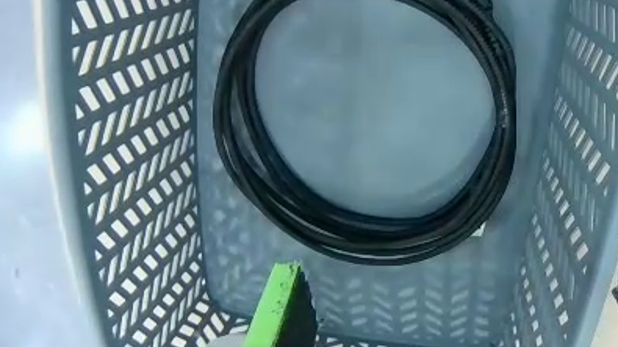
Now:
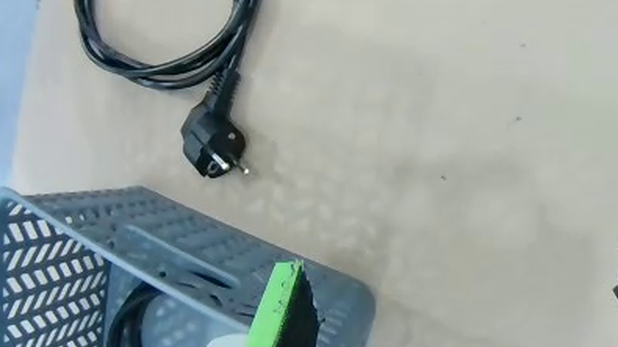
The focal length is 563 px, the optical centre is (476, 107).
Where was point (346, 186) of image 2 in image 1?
out of view
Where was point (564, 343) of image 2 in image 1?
out of view
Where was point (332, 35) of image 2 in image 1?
out of view
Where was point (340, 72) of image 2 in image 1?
out of view
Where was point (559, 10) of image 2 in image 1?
out of view
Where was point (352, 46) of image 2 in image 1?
out of view
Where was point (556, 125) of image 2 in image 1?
out of view
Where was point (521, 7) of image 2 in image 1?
out of view
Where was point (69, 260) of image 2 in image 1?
out of view
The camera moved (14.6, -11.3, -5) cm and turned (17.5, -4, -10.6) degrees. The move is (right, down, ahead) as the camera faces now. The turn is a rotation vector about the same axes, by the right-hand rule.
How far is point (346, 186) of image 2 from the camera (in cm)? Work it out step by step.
Same point in image 1: out of view, so can't triangulate
Depth ≈ 34.1 cm
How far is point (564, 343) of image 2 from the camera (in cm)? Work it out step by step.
Same point in image 1: out of view, so can't triangulate
Depth ≈ 33.4 cm
